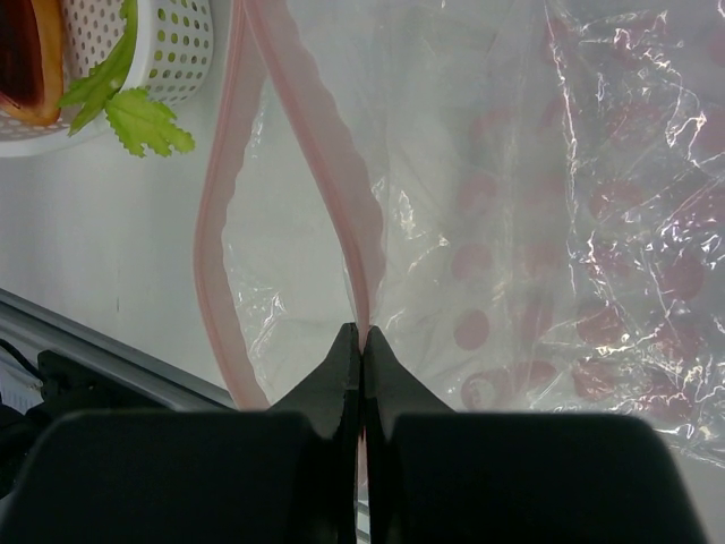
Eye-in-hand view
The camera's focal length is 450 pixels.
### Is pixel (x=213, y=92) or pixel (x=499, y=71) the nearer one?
pixel (x=499, y=71)

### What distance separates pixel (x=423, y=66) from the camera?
roughly 28.0 cm

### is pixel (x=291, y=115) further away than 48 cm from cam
no

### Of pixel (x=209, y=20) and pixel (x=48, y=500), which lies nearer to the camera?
pixel (x=48, y=500)

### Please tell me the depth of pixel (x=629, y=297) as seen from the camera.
roughly 26.5 cm

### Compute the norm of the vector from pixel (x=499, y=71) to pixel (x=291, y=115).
roughly 14.6 cm

